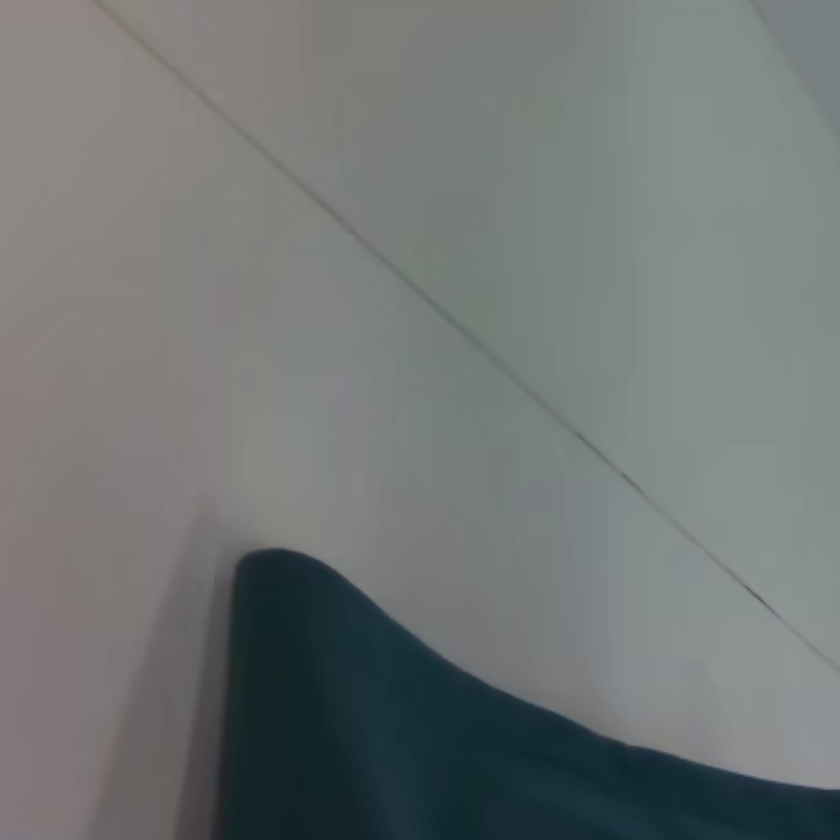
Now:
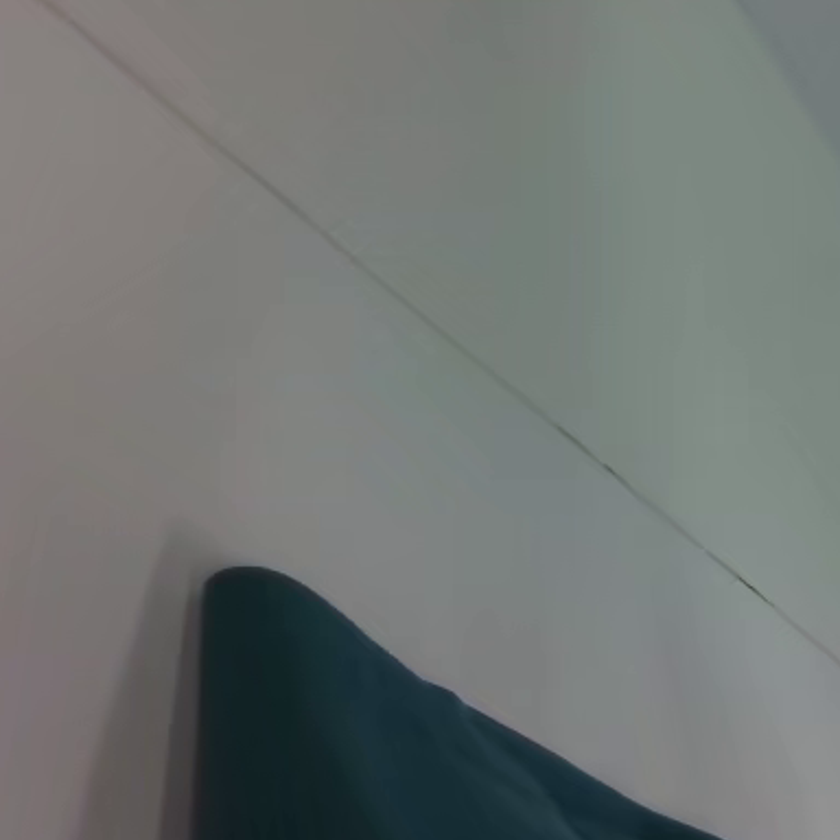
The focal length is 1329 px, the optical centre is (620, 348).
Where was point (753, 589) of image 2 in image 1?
[756, 598]
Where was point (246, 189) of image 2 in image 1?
[283, 194]
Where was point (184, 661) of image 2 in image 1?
[212, 637]
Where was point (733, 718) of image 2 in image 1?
[732, 721]
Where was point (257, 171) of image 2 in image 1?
[293, 178]
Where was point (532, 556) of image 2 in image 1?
[542, 555]
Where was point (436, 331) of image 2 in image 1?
[458, 335]
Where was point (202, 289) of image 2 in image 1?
[239, 288]
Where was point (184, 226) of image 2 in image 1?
[224, 228]
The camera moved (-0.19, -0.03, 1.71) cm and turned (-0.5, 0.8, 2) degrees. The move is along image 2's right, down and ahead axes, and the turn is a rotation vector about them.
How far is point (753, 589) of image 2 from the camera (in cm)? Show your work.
Match in image 1: (756, 598)
Lens distortion: small
Corrected for the turn = (756, 598) rotated by (0.5, -0.8, -2) degrees = (745, 581)
Shift in x = 745 − 753 = -8 px, too small to triangulate
Depth ≈ 57.6 cm
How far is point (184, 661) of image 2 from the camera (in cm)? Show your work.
Match in image 1: (212, 637)
Lens distortion: small
Corrected for the turn = (212, 637) rotated by (0.5, -0.8, -2) degrees = (203, 641)
Shift in y = 641 − 661 = -20 px
Pixels from centre = 641 − 348 = 293 px
Depth = (focal length × move down − pixels from centre × move ahead) / shift = (1329 × (-0.03) − 293 × 1.71) / (-20) = (-39.87 − 501.03) / (-20) = -540.9 / (-20) = 27.0 cm
